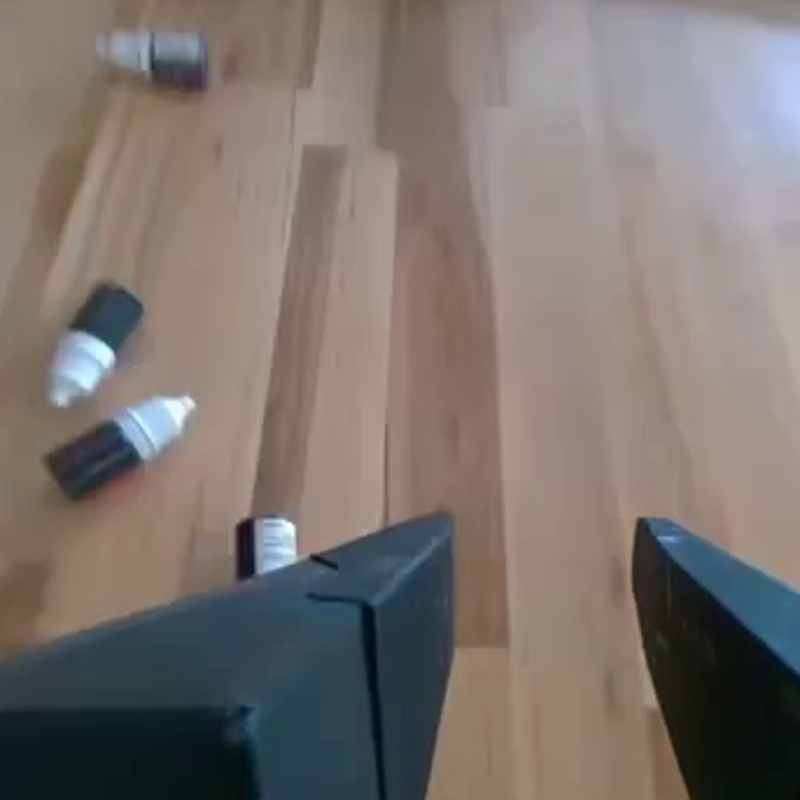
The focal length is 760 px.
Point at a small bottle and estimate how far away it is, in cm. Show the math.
Pixel: (129, 439)
Endpoints: (57, 480), (193, 402)
Span in the image = sqrt((193 - 57)**2 + (480 - 402)**2) = 157 px
Actual span ~ 4.9 cm
Distance = focal length * actual span / span in the image = 760 * 4.9 / 157 = 23.7 cm
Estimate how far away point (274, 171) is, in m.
0.343
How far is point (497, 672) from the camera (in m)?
0.245
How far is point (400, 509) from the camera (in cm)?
26.9
